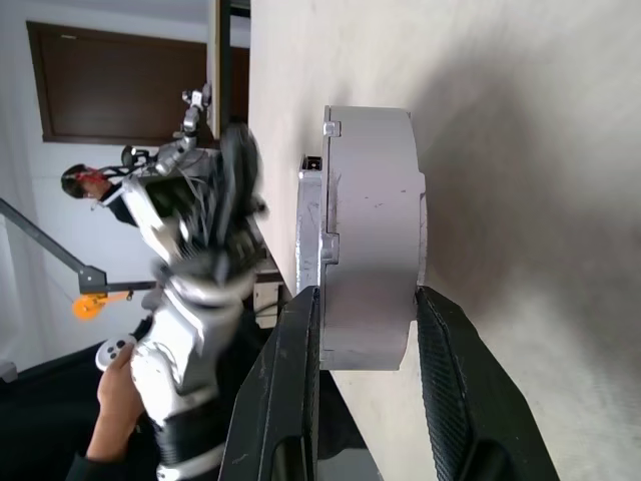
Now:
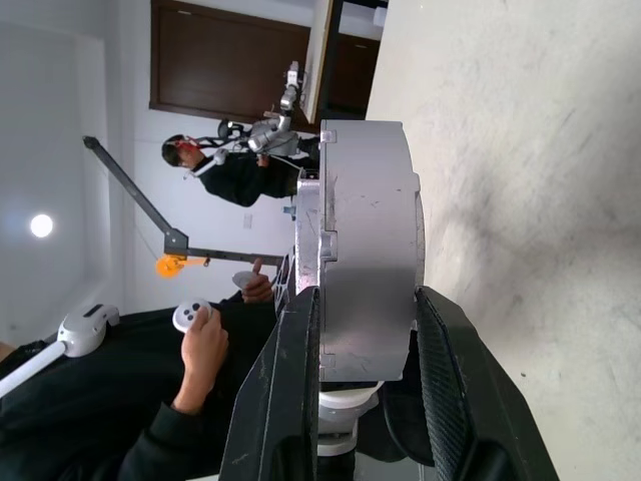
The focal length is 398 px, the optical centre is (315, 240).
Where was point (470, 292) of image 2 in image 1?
hidden
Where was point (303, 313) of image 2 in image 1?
on the gripper
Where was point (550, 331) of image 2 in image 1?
hidden
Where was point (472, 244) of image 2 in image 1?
hidden
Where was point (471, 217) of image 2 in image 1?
hidden
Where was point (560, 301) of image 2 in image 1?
hidden
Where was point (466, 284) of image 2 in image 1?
hidden
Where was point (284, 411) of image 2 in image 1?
on the gripper
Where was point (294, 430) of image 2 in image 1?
on the gripper
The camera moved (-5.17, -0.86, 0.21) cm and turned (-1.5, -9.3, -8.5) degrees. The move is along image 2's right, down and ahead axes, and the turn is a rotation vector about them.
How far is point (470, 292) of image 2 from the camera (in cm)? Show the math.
In image 1: hidden, so can't triangulate
Depth ≈ 23.4 cm
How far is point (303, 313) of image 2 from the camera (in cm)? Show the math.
In image 1: it moves with the camera, so can't triangulate
Depth ≈ 8.4 cm
